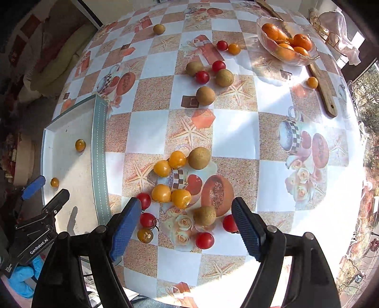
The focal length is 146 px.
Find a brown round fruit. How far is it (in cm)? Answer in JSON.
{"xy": [204, 216], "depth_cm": 15.5}
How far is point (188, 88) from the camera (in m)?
0.20
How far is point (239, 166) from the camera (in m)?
0.17
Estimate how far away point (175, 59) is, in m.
0.21
